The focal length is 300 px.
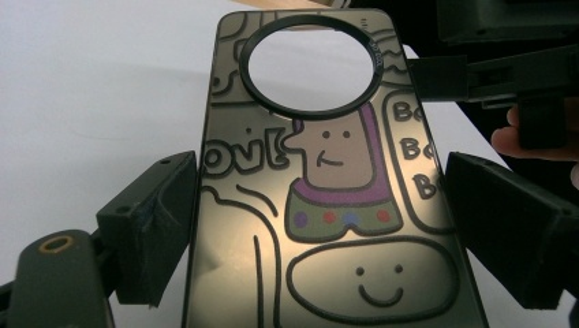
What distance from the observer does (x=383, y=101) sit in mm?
97

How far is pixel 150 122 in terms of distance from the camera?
0.184 metres

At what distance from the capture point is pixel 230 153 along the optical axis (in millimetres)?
90

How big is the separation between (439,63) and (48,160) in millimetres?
209

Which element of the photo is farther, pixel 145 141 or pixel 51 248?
pixel 145 141

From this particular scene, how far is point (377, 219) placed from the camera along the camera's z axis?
0.080 m

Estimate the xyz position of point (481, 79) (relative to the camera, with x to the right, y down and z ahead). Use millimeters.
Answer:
(104, -45, 158)

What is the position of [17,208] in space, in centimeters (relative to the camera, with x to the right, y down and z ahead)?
(-11.8, 2.0, 12.8)

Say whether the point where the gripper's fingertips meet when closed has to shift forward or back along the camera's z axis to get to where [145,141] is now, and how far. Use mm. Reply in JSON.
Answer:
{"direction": "forward", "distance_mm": 62}

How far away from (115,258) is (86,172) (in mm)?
108

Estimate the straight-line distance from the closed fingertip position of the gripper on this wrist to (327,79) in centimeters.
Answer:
22.3

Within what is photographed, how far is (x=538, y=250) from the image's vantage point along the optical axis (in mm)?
67

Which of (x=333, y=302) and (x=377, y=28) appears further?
(x=377, y=28)

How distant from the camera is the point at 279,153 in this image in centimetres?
9.0

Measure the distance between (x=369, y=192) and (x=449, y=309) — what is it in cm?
3.4

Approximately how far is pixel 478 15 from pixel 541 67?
7.9cm

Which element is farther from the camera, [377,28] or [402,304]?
[377,28]

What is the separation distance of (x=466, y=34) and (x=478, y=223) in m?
0.066

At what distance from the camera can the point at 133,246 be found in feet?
0.209

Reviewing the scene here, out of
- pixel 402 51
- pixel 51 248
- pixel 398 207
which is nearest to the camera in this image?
pixel 51 248

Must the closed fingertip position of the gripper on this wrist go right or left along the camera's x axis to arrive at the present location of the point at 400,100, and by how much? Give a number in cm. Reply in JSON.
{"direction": "right", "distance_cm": 2.7}

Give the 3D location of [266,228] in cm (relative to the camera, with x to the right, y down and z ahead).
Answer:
(-0.6, 1.8, 7.9)

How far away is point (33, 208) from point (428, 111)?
1.306 feet

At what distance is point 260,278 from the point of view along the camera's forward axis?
7.4 centimetres

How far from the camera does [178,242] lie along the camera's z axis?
8.2 centimetres

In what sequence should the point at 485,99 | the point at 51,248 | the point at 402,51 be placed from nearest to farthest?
the point at 51,248
the point at 402,51
the point at 485,99

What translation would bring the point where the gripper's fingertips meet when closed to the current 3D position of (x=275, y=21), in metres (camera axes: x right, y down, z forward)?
(-0.016, -0.064, 0.007)
